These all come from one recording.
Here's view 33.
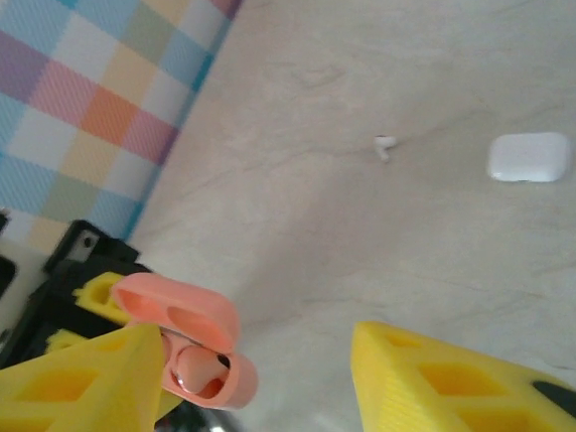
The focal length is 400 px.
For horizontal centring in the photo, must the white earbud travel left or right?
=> Left.
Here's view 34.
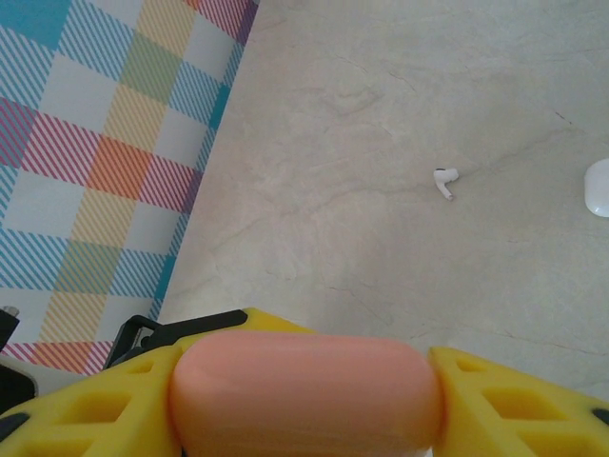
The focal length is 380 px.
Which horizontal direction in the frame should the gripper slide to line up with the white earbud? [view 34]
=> Right.
